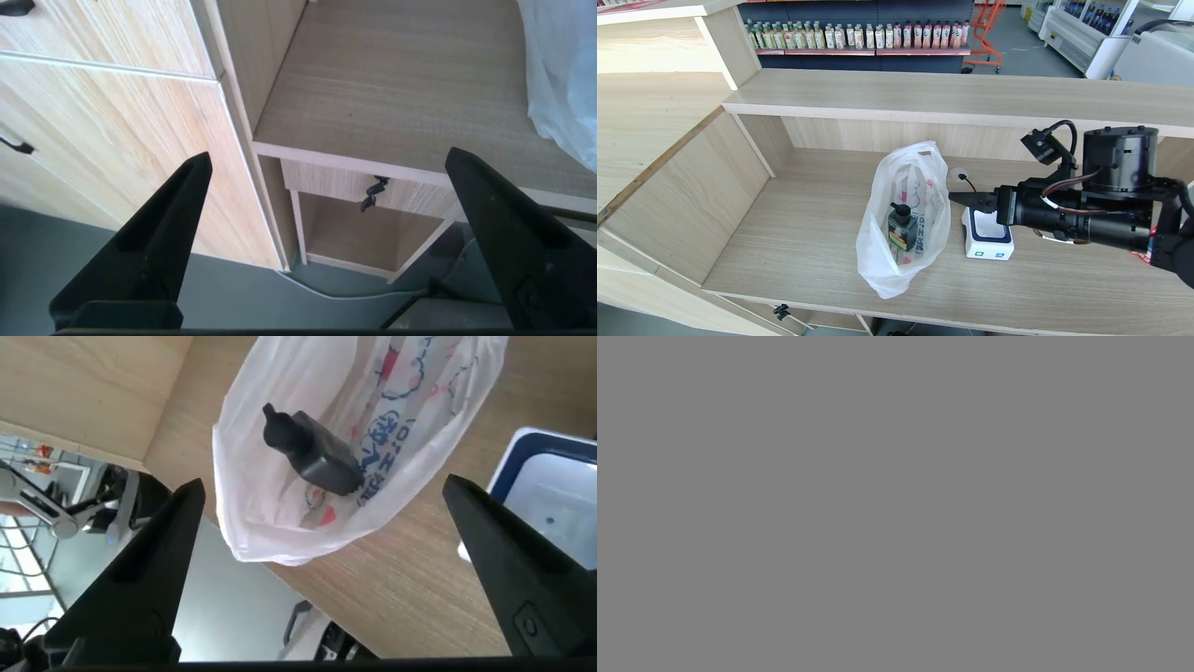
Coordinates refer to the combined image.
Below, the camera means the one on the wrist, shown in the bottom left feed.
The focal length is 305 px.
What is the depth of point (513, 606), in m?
0.081
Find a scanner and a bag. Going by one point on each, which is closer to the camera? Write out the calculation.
Scanner: at (327, 459), depth ~ 27.1 cm
Bag: at (280, 536), depth ~ 30.8 cm
Comparison: 27.1 < 30.8
Answer: scanner
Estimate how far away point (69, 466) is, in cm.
252.9
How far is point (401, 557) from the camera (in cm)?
31.2
